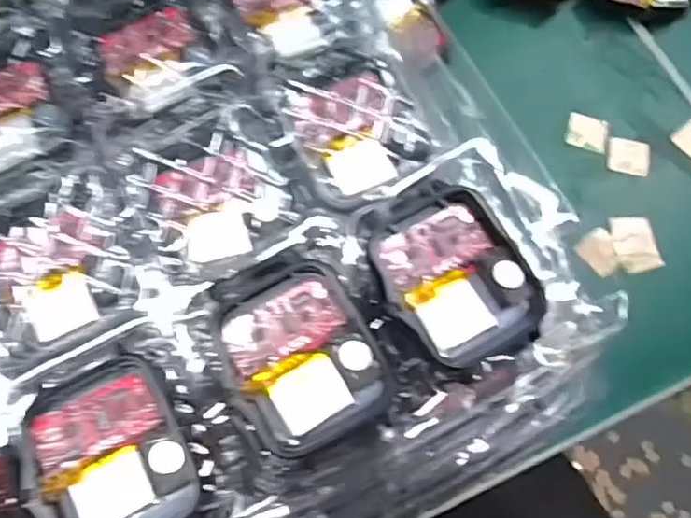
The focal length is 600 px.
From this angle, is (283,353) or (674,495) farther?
(674,495)

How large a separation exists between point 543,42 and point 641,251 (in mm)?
97

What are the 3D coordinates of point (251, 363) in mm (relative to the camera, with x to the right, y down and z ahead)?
(-25, 27, 155)

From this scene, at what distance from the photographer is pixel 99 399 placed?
0.147 metres

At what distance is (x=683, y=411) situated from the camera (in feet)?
3.346

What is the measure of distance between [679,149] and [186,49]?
0.206m

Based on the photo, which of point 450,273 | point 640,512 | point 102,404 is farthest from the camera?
point 640,512

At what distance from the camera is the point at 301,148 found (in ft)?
0.573

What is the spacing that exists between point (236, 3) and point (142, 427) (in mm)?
138

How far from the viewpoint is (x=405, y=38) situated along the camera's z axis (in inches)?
10.33

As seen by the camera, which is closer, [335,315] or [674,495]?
[335,315]

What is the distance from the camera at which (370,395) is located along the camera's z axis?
0.157 meters

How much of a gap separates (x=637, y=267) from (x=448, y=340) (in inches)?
5.02

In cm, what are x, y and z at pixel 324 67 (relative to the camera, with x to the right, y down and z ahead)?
(-0.8, -5.9, 18.2)

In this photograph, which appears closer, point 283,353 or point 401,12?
point 283,353

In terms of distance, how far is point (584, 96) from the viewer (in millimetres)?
271

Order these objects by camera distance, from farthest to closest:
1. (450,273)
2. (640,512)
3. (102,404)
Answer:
(640,512), (450,273), (102,404)

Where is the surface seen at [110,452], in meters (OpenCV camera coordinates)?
(-0.059, 0.048, 0.145)

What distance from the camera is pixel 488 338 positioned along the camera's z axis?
16.4cm

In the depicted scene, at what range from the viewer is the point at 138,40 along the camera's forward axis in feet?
0.618

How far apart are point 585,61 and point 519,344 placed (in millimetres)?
166

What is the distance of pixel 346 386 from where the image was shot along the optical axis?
0.156 meters

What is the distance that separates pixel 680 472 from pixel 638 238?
91.2cm
